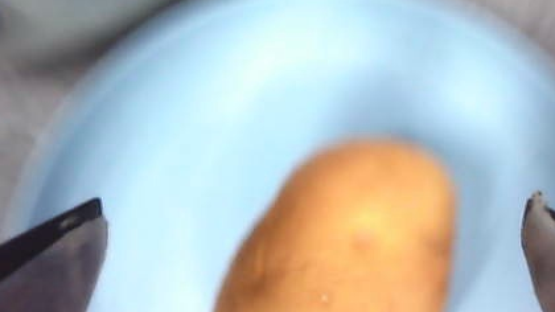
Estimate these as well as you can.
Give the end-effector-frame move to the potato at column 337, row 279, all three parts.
0.2 in to the right, 0.9 in down and 0.2 in forward in the hand's frame.
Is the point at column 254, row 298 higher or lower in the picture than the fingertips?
In the picture, the point at column 254, row 298 appears lower than the fingertips.
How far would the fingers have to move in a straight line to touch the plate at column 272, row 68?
3.7 in in a straight line.
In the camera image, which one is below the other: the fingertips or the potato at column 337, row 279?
The potato at column 337, row 279 appears below the fingertips in the camera image.
